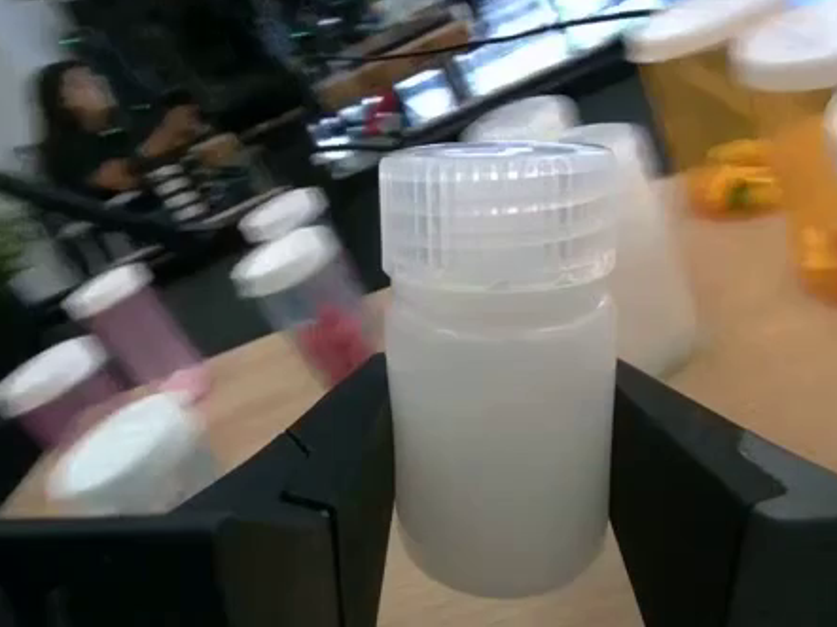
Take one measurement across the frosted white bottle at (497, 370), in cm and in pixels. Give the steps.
Real size ≈ 3.2 cm
Opposite edges: (389, 370), (614, 370)
Size in the image = 614 - 389 = 225 px
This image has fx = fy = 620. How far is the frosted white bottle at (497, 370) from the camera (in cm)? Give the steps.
Depth = focal length * real size / size in the image = 620 * 3.2 / 225 = 8.8 cm
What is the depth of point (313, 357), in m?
0.18
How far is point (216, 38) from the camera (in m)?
0.44
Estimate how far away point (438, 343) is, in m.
0.08
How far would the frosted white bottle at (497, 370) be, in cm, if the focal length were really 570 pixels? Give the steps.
Depth = focal length * real size / size in the image = 570 * 3.2 / 225 = 8.1 cm
